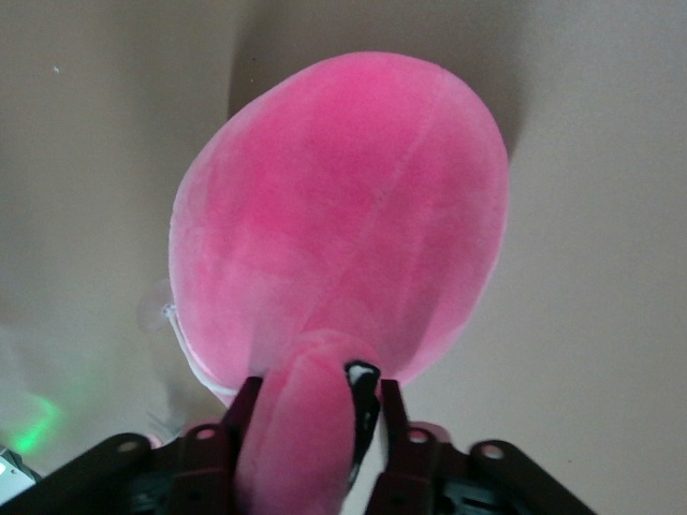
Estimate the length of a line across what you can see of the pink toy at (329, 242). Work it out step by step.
Actual size ~ 15.3 cm
Opposite edges: (223, 399), (446, 72)
Size in pixels = sqrt((446 - 223)**2 + (399 - 72)**2) = 396 px
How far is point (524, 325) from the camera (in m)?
0.274
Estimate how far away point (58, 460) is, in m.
0.747
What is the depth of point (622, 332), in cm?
25.6
